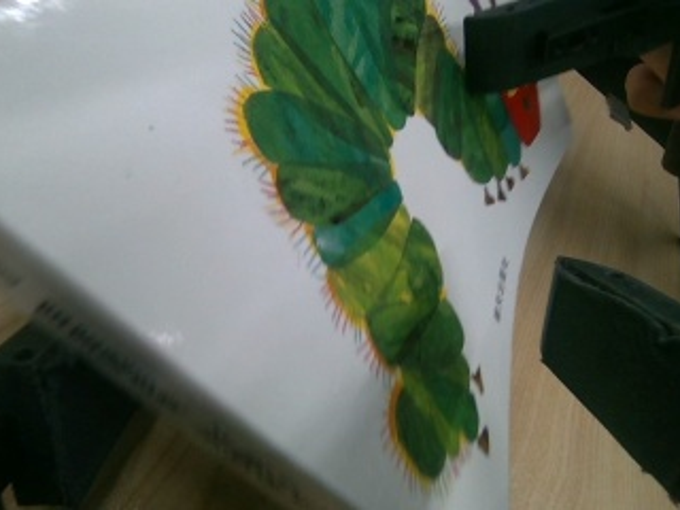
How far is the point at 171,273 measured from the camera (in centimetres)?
5.9

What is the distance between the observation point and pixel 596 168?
12.17 inches

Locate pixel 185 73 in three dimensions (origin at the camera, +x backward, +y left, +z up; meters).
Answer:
(-0.069, 0.024, 0.028)

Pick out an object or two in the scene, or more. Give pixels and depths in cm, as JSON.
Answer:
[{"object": "book", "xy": [173, 213], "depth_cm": 6.2}]

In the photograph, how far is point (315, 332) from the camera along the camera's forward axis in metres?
0.073

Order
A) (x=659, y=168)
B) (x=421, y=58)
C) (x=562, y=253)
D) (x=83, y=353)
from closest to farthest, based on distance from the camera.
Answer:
(x=83, y=353) < (x=421, y=58) < (x=562, y=253) < (x=659, y=168)

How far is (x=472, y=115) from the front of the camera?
15.4cm

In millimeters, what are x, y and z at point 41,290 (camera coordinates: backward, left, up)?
(-50, 34, -4)

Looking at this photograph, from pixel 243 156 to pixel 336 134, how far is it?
28mm

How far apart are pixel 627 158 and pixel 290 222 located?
14.14 inches

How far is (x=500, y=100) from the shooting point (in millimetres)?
173

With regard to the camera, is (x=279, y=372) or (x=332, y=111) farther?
(x=332, y=111)

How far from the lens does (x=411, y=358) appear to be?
9.9 cm

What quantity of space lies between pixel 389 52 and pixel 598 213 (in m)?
0.204

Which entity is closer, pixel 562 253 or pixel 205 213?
pixel 205 213

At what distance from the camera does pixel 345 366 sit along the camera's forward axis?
0.260ft

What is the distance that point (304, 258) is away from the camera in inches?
3.13

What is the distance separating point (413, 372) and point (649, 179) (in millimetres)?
340
